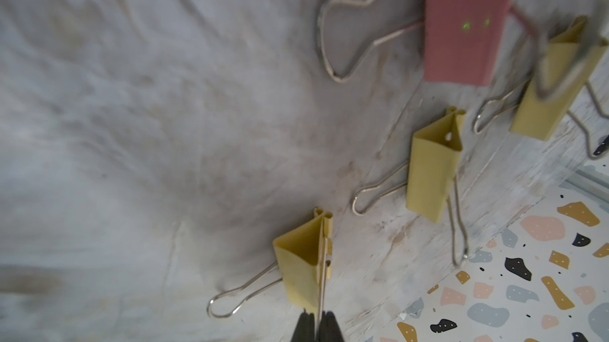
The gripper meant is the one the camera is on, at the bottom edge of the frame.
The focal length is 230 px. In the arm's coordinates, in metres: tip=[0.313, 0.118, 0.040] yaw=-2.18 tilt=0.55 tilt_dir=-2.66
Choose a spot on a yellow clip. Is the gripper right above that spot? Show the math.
Yellow clip: at (299, 266)
Going straight down, the gripper lands at: (309, 303)
Error right in the image ≈ -0.001 m
Error up in the image ≈ 0.017 m
Image right, in the arm's axes = (cos(yaw), sin(yaw)) = (cos(-2.18), sin(-2.18)) = (-0.572, -0.820)
Image up, in the arm's axes = (-sin(yaw), cos(yaw)) = (0.820, -0.572)
Move = error right × image right + error up × image up = -0.001 × (-0.572, -0.820) + 0.017 × (0.820, -0.572) = (0.015, -0.009) m
Target = tip + move = (0.313, 0.118) + (0.015, -0.009) = (0.328, 0.109) m
Distance to move = √(0.015² + (-0.009)²) = 0.017 m
Lined up (within 0.02 m)? 0.017 < 0.02, so yes
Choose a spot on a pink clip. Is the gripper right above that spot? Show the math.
Pink clip: at (460, 40)
Going straight down, the gripper lands at: (309, 303)
Error right in the image ≈ 0.053 m
Error up in the image ≈ 0.090 m
Image right, in the arm's axes = (cos(yaw), sin(yaw)) = (cos(-2.18), sin(-2.18)) = (-0.572, -0.820)
Image up, in the arm's axes = (-sin(yaw), cos(yaw)) = (0.820, -0.572)
Move = error right × image right + error up × image up = 0.053 × (-0.572, -0.820) + 0.090 × (0.820, -0.572) = (0.043, -0.095) m
Target = tip + move = (0.313, 0.118) + (0.043, -0.095) = (0.356, 0.023) m
Distance to move = √(0.043² + (-0.095)²) = 0.104 m
Lined up (within 0.02 m)? 0.104 ≥ 0.02, so no
